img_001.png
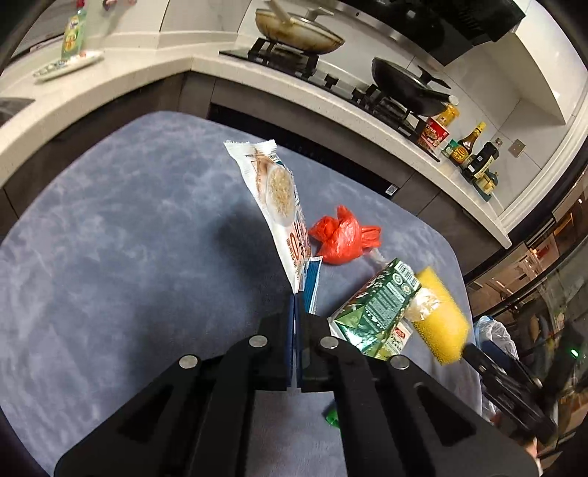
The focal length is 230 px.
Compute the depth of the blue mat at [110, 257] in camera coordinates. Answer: Around 15.1 cm
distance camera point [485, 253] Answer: Around 72.1 cm
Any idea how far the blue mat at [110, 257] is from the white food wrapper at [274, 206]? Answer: Around 16.0 cm
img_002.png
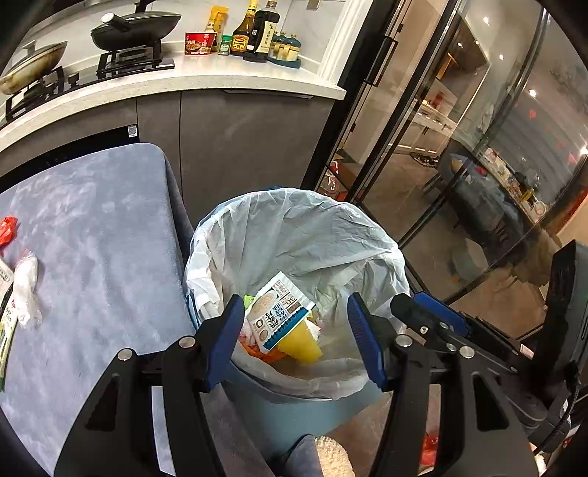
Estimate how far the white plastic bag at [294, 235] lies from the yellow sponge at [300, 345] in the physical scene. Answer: Around 16.6 cm
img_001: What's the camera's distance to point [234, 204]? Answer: Around 24.4 cm
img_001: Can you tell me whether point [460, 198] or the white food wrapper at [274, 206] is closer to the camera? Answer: The white food wrapper at [274, 206]
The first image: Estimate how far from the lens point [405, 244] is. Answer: Around 32.7 cm
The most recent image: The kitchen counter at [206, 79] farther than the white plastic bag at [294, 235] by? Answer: Around 7.1 cm
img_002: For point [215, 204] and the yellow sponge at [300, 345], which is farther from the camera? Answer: Point [215, 204]
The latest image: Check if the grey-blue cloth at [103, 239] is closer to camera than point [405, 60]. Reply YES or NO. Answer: YES
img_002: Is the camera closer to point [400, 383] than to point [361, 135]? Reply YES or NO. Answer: YES
